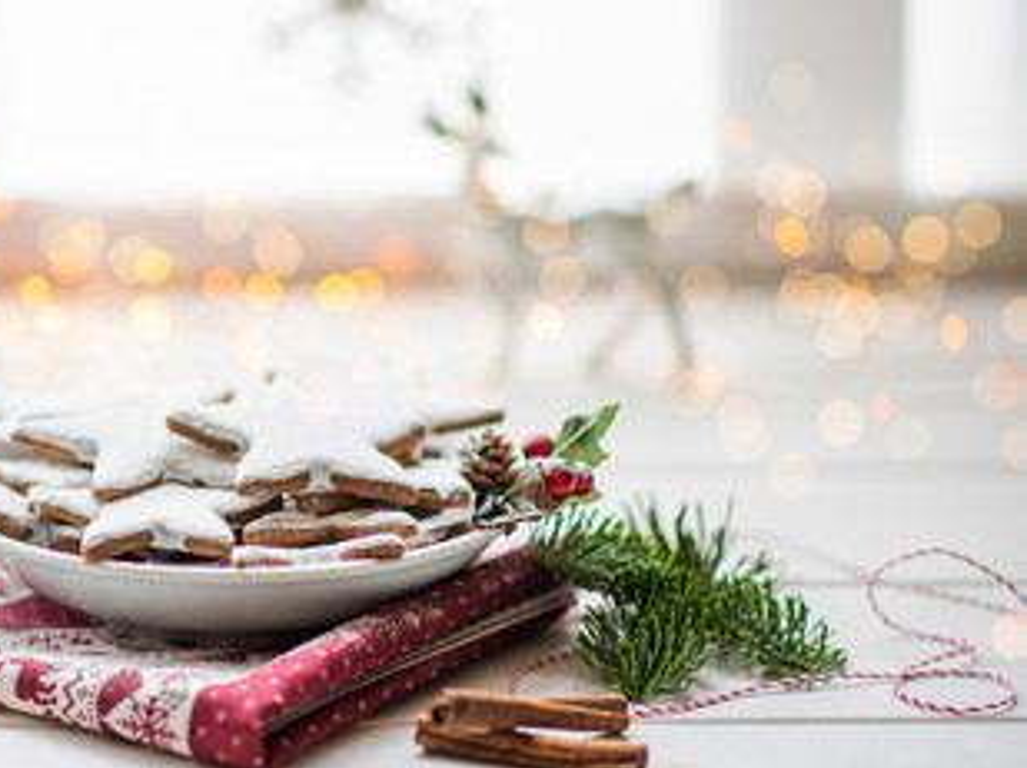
does the pine sprig at (676,600) exceed 40 cm in distance from the camera
Yes or no?
Yes
What's the straight distance from the gingerbread cookie at (307,447) over to the white ceramic plate at (217,586)? Measure in cm.
6.6
I'd like the distance from the camera to the gingerbread cookie at (307,447). Measure in cm.
78.7
distance from camera to the spot at pixel (722,620)? Measure in cm.
80.6
What distance separates the spot at pixel (267,493) from the red and white patterned cloth at (61,653)? Measure in cm.
9.5
What's the 3D distance the pine sprig at (676,600) to the stack of cookies at (211,477)? Measure in cm.
17.5
Distance from the cinnamon stick at (540,753) to the spot at pixel (722,620)? Measure in cm.
12.4
I want to know how far the red and white patterned cloth is from the camera. Measure in cm.
78.9
